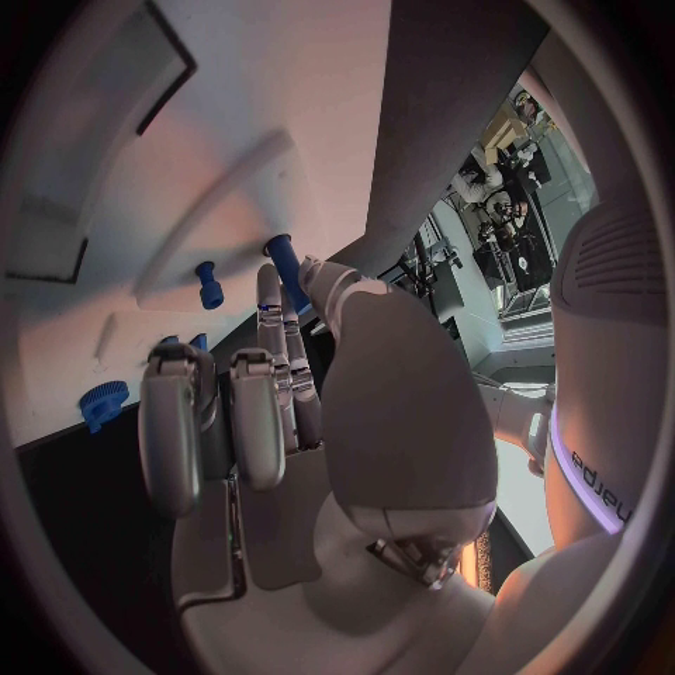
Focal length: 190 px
<question>How much is the distance from the small blue peg at pixel column 286, row 266 to the surface at column 258, row 170?
A. 6 cm
B. 13 cm</question>
<answer>A</answer>
<question>The small blue peg at pixel column 286, row 266: more than 9 cm from the lens or not?
A. No
B. Yes</question>
<answer>B</answer>
<question>From the camera's viewpoint, is the surface at column 394, row 165 closer in than the surface at column 270, row 148?
A. No
B. Yes</question>
<answer>A</answer>
